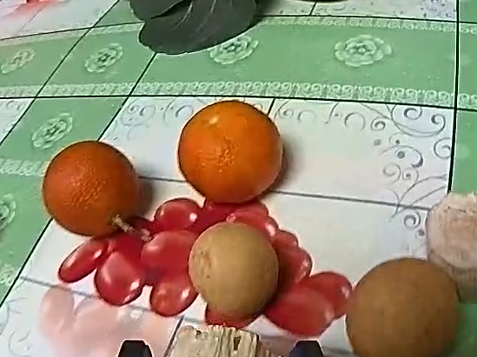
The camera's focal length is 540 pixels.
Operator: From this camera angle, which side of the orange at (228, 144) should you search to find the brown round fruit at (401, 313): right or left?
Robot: right
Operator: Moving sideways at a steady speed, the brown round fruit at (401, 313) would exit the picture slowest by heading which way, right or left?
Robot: left
